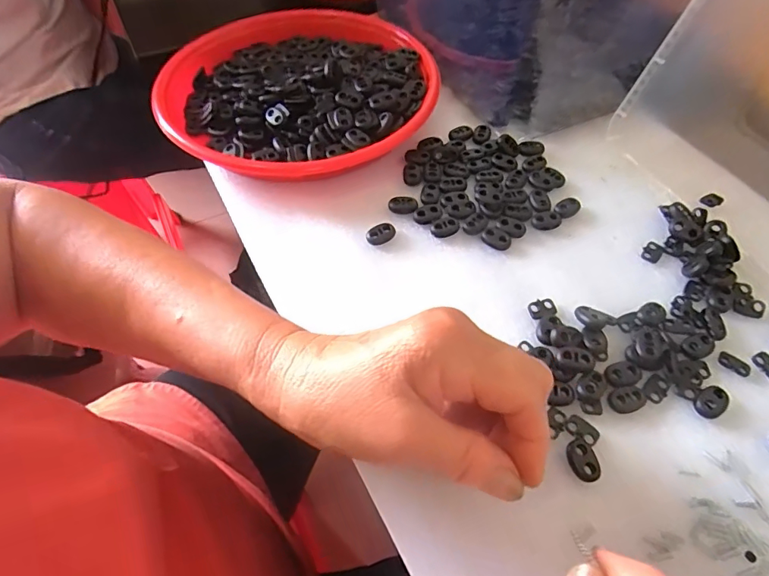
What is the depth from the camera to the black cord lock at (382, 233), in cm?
33.8
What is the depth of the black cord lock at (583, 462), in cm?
25.4
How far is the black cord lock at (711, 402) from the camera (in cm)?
27.3
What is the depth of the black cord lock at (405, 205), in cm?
35.1
